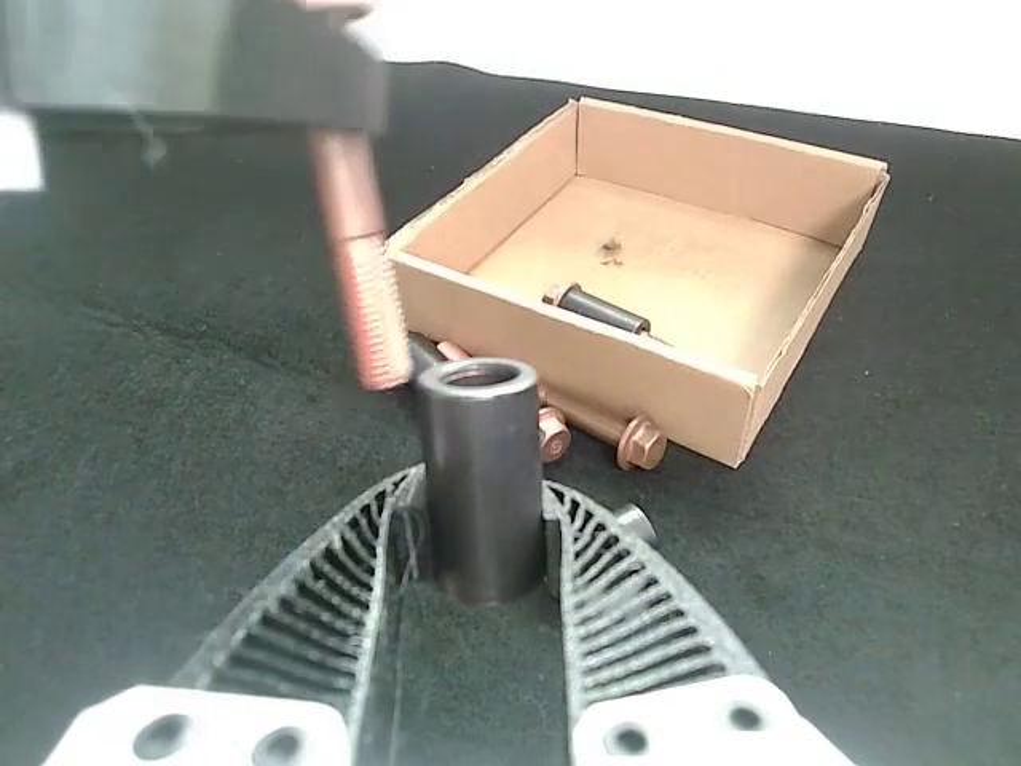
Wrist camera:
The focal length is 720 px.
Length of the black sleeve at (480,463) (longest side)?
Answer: Roughly 3.9 centimetres.
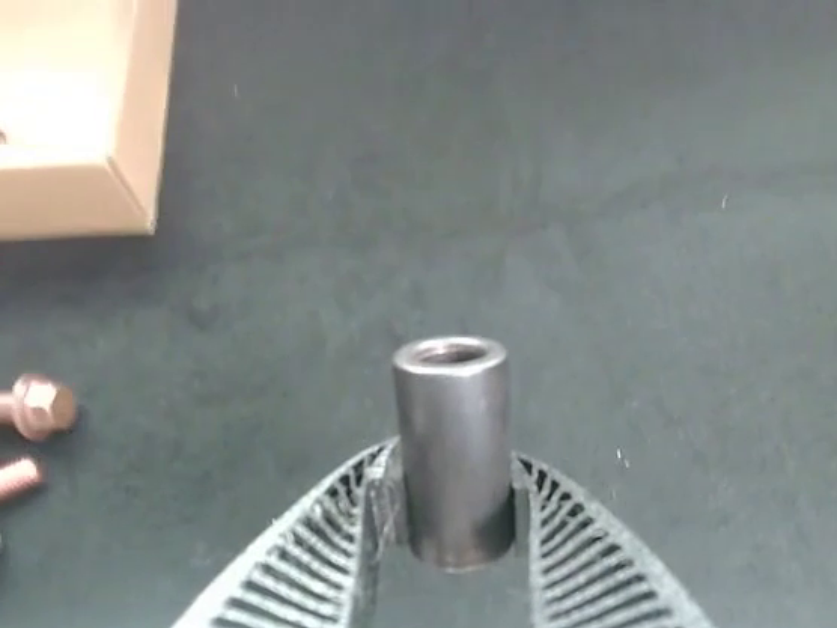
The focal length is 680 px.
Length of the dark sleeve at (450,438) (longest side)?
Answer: Roughly 4.0 centimetres.
